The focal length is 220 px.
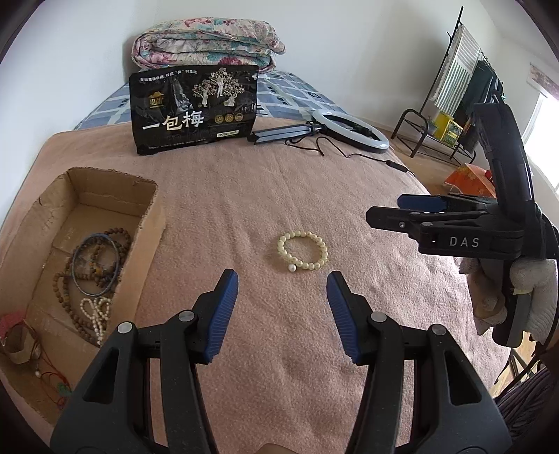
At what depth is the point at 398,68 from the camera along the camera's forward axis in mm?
1383

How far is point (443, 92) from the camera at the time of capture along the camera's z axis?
122.8cm

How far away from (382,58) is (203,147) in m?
1.864

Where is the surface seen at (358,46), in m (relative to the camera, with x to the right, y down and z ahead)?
(0.620, -1.377, 1.210)

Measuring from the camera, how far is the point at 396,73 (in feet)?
4.676

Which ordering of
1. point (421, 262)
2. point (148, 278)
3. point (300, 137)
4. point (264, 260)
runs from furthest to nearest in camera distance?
point (300, 137) → point (421, 262) → point (264, 260) → point (148, 278)

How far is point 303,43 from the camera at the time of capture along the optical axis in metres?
1.155

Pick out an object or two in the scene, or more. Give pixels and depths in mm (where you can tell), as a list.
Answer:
- pink blanket [244,181]: 321 mm
- cream bead bracelet [301,233]
- black snack bag [196,108]: 321 mm
- ring light [349,129]
- pearl strand [99,314]
- metal rack [423,125]: 1460 mm

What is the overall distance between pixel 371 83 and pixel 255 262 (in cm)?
196.2

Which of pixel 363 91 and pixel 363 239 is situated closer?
pixel 363 239

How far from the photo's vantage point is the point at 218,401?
0.422ft

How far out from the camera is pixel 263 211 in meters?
0.286

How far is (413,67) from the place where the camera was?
1.361 m

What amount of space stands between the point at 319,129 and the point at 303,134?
79 millimetres

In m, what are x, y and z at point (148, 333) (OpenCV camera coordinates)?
(-0.053, 0.046, 0.067)

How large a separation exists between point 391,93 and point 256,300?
7.115 feet

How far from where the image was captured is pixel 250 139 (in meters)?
0.398

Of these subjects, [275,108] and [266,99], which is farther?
[266,99]
